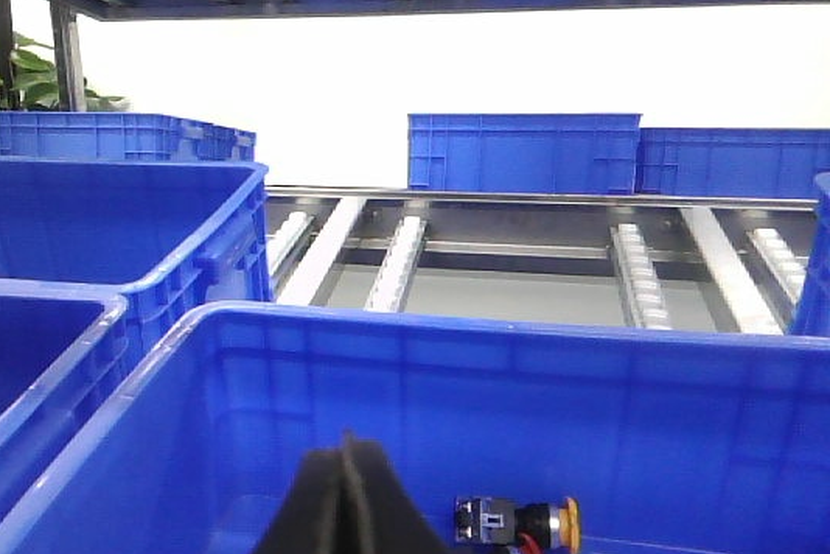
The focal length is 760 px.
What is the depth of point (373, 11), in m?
1.715
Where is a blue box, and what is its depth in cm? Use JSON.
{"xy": [538, 154], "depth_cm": 127.7}
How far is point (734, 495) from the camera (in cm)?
46.5
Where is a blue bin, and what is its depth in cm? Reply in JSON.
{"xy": [686, 439], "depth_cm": 45.7}
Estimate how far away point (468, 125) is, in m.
1.290
